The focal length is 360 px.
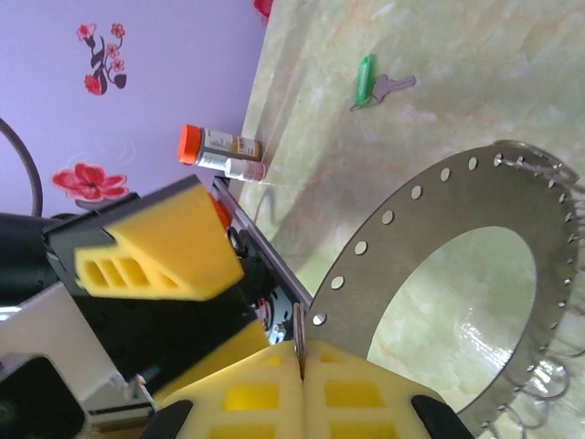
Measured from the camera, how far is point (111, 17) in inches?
21.33

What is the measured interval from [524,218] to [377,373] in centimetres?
10.8

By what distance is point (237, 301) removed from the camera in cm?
19.0

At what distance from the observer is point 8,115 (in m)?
0.536

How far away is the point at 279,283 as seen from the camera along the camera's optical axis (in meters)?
0.414

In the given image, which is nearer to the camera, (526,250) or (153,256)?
(153,256)

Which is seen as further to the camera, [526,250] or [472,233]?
[472,233]

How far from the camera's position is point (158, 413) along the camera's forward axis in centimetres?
6.0

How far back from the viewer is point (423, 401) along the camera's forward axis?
0.061 metres

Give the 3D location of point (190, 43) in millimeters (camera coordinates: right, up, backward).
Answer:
(-177, 300, -599)

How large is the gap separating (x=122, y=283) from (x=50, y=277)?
0.114 meters

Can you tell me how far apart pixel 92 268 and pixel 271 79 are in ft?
1.462

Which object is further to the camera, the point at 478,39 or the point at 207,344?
the point at 478,39

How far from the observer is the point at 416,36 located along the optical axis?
0.271 m

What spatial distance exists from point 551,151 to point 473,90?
6.7cm

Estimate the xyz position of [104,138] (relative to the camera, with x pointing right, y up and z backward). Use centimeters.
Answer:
(-32.5, 13.9, -60.2)

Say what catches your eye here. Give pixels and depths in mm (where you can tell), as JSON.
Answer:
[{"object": "worktop", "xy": [475, 55], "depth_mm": 224}, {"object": "keyring", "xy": [412, 229]}, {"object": "green key", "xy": [366, 80], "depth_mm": 309}]

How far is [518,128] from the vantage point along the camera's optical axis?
7.68 inches
